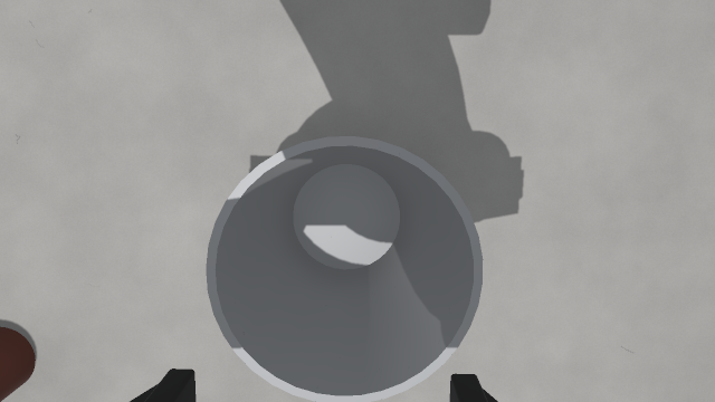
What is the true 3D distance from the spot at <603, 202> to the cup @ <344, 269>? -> 14.3 cm
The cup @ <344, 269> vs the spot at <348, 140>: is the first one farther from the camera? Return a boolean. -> true
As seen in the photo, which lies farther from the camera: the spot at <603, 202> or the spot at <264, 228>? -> the spot at <603, 202>
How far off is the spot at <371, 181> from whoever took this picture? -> 26.5 cm
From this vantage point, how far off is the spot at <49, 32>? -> 25.6 cm
